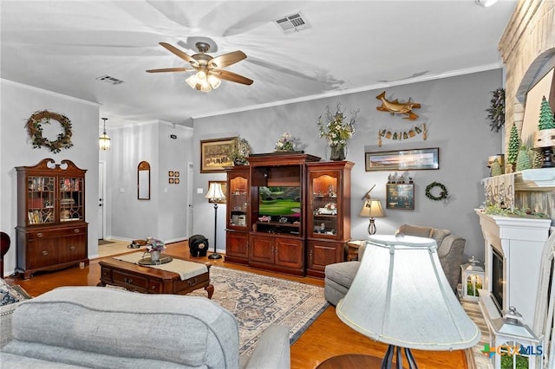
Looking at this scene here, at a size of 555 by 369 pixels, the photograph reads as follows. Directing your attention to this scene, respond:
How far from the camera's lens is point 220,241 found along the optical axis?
6352mm

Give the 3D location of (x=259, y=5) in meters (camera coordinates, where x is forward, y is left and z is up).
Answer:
(2.62, 0.16, 1.62)

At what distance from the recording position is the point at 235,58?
2.88 metres

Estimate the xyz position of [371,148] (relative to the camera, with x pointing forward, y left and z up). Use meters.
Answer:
(4.64, -1.51, 0.58)

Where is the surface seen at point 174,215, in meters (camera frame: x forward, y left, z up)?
(7.39, 2.63, -0.79)

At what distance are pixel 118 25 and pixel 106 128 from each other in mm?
5667

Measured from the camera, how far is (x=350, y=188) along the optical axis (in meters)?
4.77

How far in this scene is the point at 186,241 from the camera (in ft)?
24.8

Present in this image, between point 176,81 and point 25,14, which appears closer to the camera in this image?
point 25,14

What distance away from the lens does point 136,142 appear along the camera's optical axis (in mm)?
7379

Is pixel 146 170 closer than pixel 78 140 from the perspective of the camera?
No

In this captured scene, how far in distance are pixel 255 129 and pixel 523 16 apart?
4200 mm

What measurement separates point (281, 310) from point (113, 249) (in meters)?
4.80

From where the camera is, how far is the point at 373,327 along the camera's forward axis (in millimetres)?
840

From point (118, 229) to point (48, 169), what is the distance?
129 inches

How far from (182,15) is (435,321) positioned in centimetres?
312

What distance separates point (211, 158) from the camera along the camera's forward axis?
6367 millimetres

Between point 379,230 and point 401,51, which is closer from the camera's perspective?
point 401,51

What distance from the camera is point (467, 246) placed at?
3930 mm

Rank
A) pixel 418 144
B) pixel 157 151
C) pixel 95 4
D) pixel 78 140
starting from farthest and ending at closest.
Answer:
pixel 157 151, pixel 78 140, pixel 418 144, pixel 95 4

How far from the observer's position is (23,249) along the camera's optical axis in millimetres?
4383

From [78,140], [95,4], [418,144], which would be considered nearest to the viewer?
[95,4]

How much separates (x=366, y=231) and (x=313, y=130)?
1.97 meters
